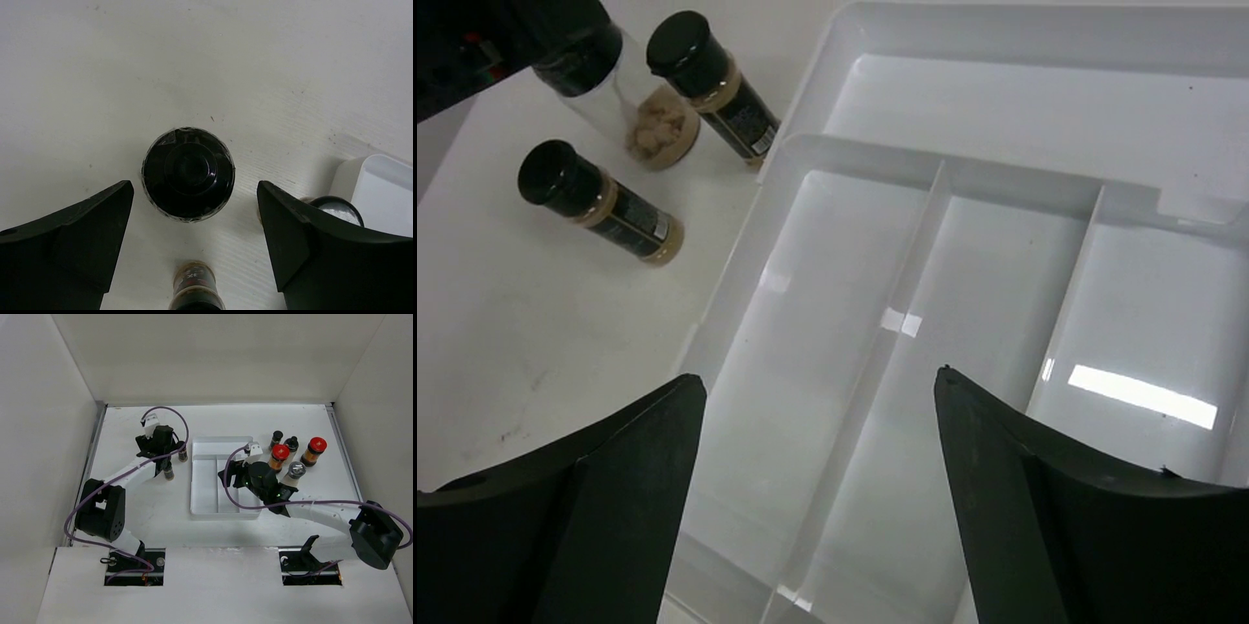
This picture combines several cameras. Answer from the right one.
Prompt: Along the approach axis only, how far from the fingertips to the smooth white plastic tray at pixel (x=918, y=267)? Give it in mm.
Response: 124 millimeters

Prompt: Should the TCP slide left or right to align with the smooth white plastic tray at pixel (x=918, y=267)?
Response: Right

